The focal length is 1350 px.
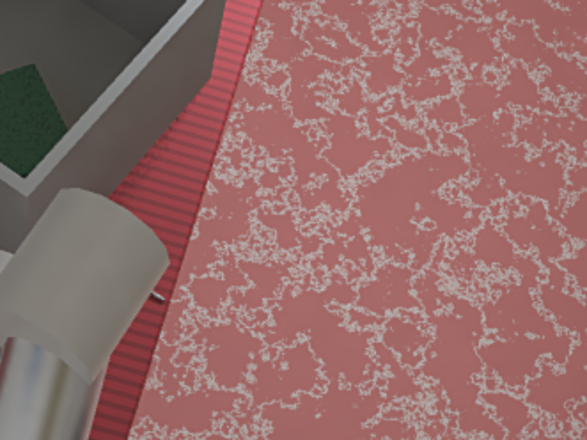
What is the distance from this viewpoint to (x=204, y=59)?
1178mm

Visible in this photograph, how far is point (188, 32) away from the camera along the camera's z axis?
3.558 ft

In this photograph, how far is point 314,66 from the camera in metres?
2.166

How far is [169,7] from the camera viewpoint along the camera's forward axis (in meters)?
1.165

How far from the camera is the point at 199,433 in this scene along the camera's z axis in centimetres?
187.9
